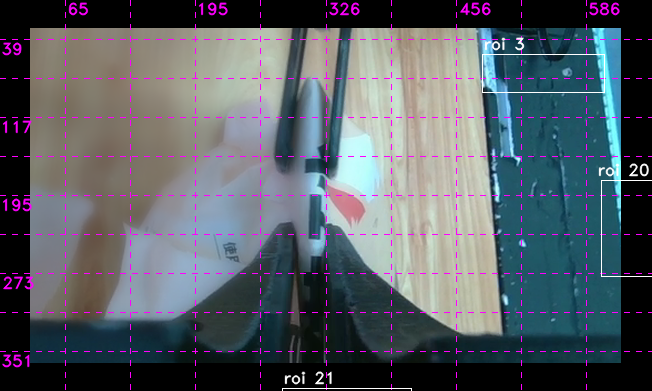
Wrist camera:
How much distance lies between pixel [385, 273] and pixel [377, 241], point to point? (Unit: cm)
2.1

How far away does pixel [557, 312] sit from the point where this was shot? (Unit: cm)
35.5

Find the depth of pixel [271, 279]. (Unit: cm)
10.4

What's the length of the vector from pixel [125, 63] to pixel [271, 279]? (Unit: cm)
22.6

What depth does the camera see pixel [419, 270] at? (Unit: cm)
32.5

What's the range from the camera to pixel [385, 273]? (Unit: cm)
31.5

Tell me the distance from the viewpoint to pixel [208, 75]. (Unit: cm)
29.4

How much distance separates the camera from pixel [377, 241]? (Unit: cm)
31.7

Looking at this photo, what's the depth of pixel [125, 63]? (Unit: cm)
27.7

